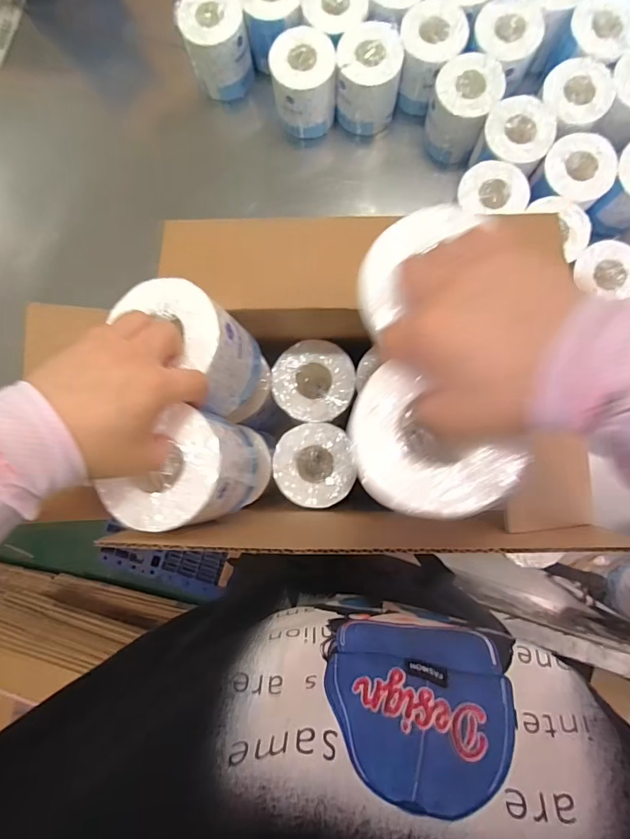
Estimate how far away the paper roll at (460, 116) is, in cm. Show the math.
Opposite edges: (490, 57), (431, 159)
Actual size ≈ 18.6 cm
Apparent size = √((490 − 431)² + (159 − 57)²) = 118 px
Focal length ≈ 440 px
Depth = focal length × actual size ÷ apparent size = 440 × 18.6 ÷ 118 = 69.4 cm
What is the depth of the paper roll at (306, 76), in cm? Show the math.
Opposite edges: (303, 25), (303, 140)
Actual size ≈ 18.7 cm
Apparent size = 140 − 25 = 115 px
Depth = focal length × actual size ÷ apparent size = 440 × 18.7 ÷ 115 = 71.5 cm
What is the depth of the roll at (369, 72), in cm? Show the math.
Opposite edges: (369, 21), (369, 137)
Actual size ≈ 18.7 cm
Apparent size = 137 − 21 = 116 px
Depth = focal length × actual size ÷ apparent size = 440 × 18.7 ÷ 116 = 70.9 cm
